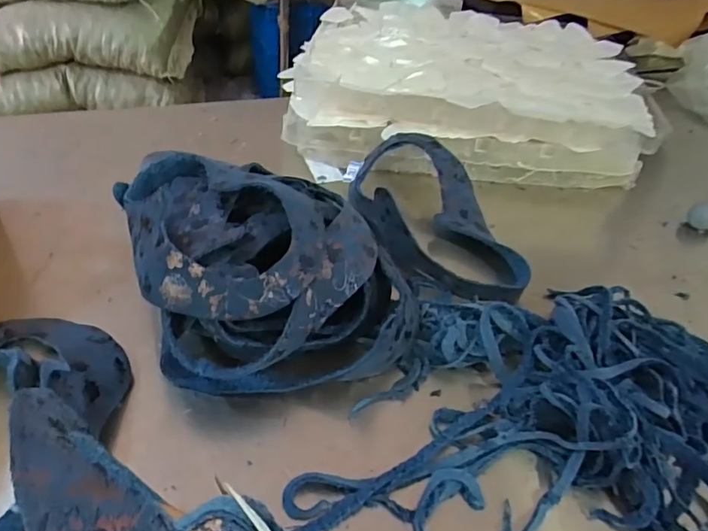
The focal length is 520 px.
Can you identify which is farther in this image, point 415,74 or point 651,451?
point 415,74

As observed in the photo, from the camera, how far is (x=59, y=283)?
500mm

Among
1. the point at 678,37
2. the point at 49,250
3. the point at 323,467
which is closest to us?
the point at 323,467

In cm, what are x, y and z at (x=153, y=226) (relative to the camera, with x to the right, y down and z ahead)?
(-16.5, -3.2, 41.3)

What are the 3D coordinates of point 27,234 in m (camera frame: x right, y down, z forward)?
(-0.367, -0.035, 0.547)

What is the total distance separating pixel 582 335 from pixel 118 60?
230.6 centimetres

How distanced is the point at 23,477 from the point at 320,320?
0.870ft

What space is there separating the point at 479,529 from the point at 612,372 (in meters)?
0.183

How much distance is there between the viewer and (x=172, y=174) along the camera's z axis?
557 millimetres

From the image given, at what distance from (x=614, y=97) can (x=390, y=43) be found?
32.3 cm

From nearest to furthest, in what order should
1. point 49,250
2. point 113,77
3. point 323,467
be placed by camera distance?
point 323,467, point 49,250, point 113,77

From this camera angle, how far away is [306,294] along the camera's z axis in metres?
0.417

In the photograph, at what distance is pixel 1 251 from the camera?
52.8 cm

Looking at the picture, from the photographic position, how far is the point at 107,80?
7.380 feet

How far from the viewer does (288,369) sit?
444 mm

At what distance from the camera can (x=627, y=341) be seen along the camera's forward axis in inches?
19.48

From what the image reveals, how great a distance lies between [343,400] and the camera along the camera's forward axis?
44.2 centimetres

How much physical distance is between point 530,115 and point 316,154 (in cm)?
27.2

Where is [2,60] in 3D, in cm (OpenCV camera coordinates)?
(-152.9, -89.3, 211.6)

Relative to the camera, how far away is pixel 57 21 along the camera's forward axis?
2110 mm

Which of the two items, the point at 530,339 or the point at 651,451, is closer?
the point at 651,451

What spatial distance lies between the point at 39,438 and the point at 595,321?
0.451 m

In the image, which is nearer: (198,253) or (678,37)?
(198,253)
